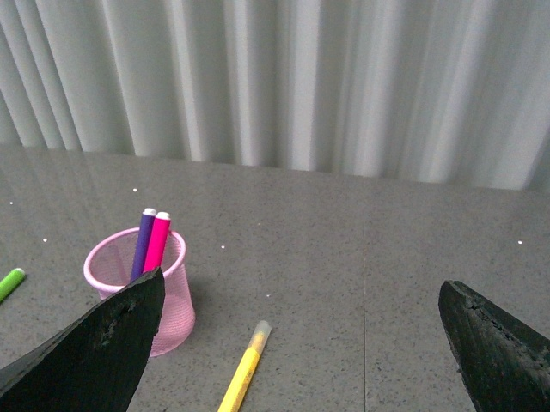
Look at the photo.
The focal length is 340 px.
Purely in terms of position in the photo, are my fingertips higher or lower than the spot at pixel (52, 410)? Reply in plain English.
The fingertips are higher in the photo.
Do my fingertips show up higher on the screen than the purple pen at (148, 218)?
No.
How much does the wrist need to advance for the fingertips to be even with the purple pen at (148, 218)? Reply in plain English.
The gripper's remaining advance to be level with the purple pen at (148, 218) is 0.199 m.
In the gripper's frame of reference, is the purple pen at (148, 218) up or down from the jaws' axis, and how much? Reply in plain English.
The gripper's vertical error to the purple pen at (148, 218), expressed in its own frame, is 0.099 m down.
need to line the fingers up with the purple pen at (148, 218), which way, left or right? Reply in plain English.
Relative to my fingers, the purple pen at (148, 218) is on my left.
